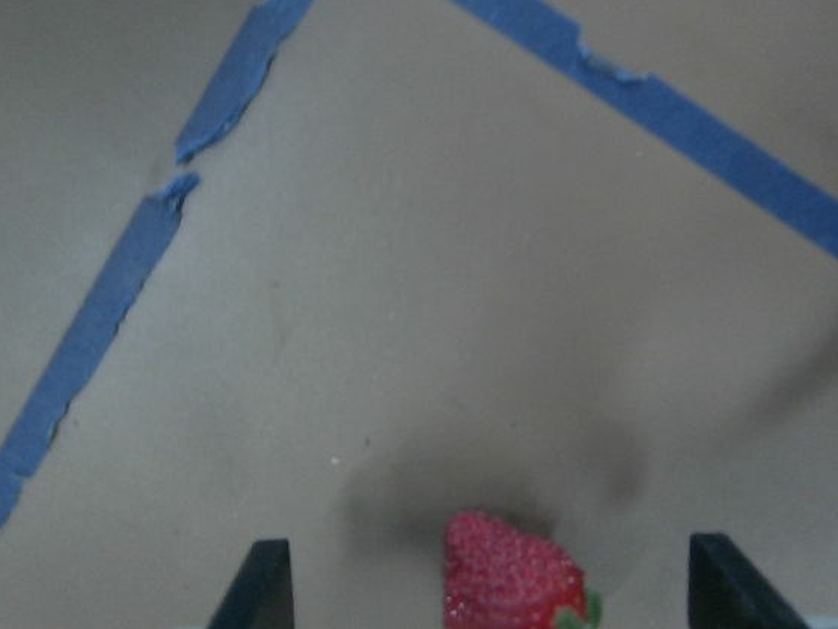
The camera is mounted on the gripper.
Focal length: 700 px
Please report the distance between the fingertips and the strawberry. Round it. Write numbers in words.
two centimetres
